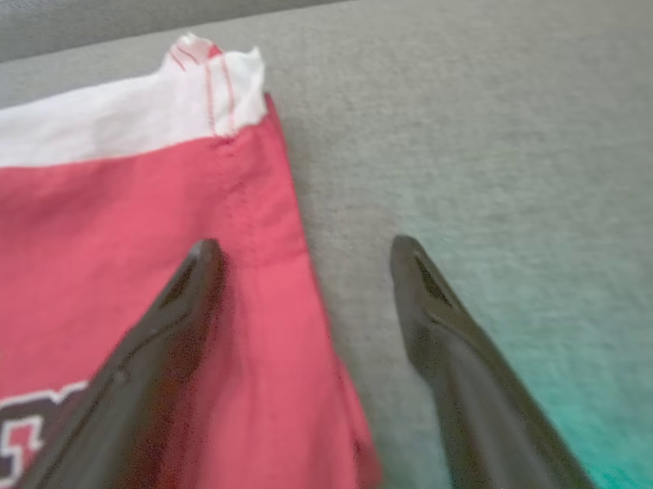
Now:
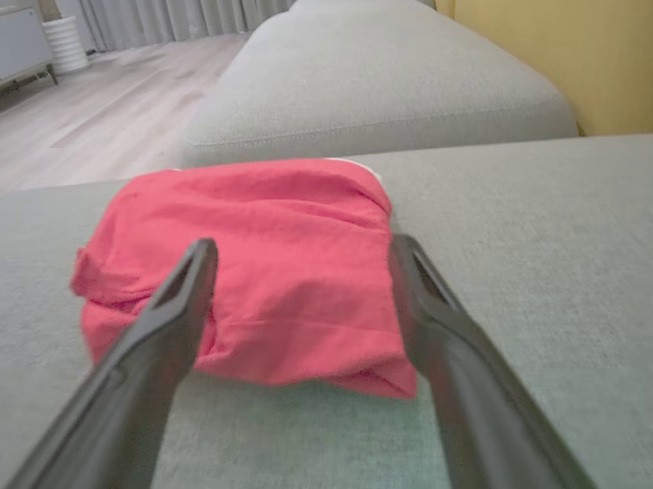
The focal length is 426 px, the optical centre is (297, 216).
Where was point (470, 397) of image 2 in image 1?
on the gripper
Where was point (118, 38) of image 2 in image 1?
out of view
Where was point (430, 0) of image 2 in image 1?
out of view
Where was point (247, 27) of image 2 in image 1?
out of view
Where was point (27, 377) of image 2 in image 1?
out of view
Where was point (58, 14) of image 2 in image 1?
out of view
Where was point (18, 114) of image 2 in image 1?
out of view
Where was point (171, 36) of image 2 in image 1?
out of view
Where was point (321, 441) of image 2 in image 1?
out of view
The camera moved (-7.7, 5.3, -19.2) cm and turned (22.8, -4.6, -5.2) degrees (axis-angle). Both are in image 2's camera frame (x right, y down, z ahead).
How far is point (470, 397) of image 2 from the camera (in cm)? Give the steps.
Match in image 1: it moves with the camera, so can't triangulate
Depth by eye ≈ 6.8 cm
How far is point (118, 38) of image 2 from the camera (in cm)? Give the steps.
Match in image 1: out of view, so can't triangulate
Depth by eye ≈ 363.3 cm
